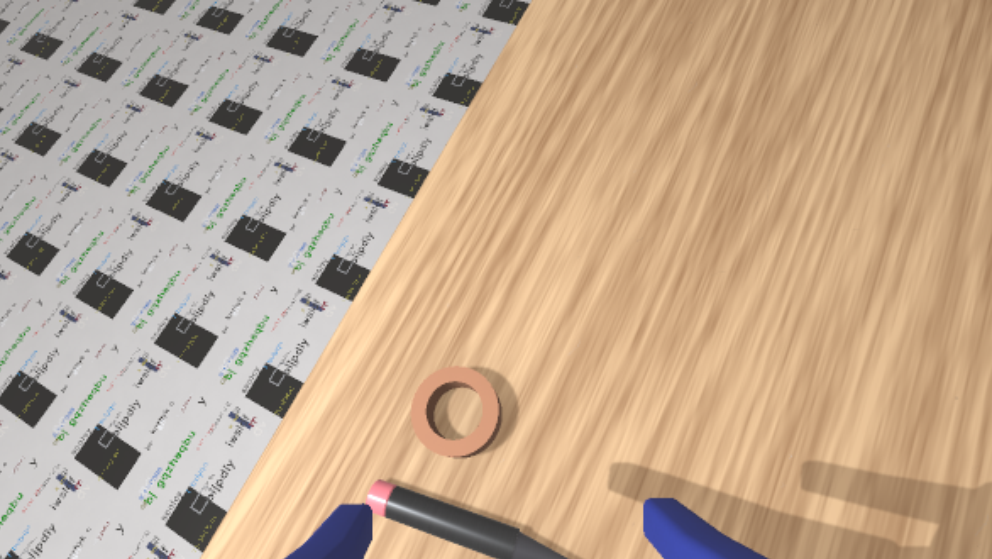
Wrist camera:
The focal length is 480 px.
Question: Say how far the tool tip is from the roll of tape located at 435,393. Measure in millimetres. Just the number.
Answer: 151

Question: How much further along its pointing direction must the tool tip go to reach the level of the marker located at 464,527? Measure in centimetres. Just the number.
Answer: 11.8

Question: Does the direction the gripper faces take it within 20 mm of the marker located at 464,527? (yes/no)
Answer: No.

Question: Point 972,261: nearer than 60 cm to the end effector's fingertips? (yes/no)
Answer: Yes.

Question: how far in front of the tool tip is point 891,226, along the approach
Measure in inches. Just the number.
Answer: 5.7

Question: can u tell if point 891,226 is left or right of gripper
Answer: right

